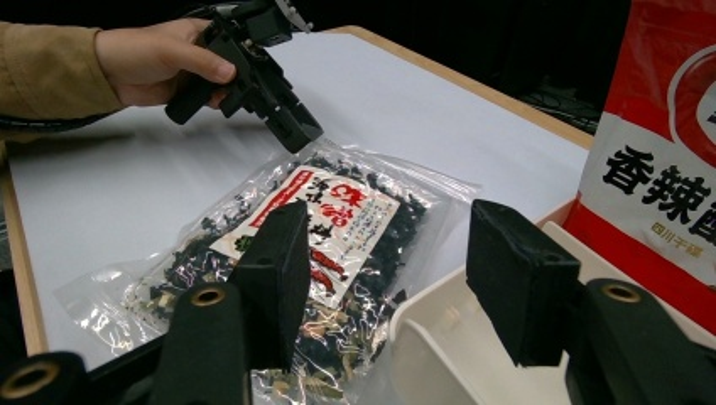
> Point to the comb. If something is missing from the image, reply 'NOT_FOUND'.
NOT_FOUND
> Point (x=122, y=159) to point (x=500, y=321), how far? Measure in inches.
15.4
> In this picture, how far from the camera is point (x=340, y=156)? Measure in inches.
14.6
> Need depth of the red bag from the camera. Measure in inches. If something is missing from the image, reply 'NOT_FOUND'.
8.0
